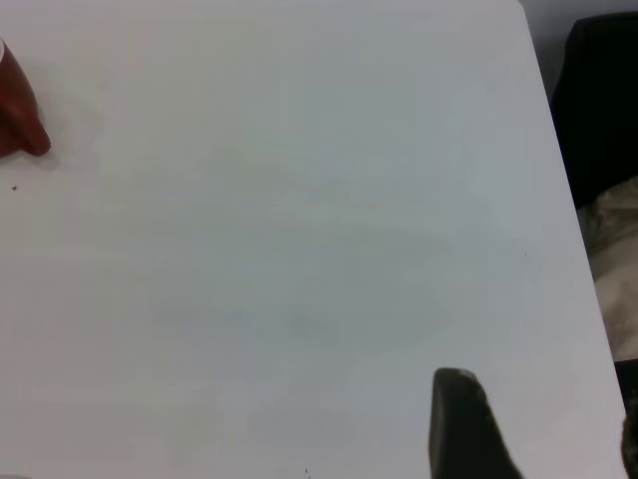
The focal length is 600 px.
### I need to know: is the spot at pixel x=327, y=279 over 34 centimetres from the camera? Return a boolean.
true

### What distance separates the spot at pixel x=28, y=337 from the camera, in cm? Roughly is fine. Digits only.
47

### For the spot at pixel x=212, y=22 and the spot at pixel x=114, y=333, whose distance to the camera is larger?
spot at pixel x=212, y=22

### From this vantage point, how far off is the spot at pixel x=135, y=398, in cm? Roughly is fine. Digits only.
45

